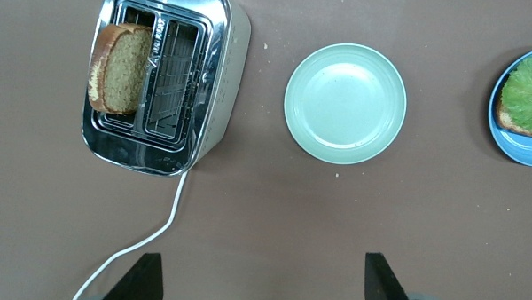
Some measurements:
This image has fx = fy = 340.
With pixel x growing to the right, is the toaster's x-coordinate smaller or larger than the gripper's in the camera image?
Answer: smaller
Say someone nudges the plate at (x=346, y=92) straight toward the middle of the picture. Would it slide left or right?
Answer: left
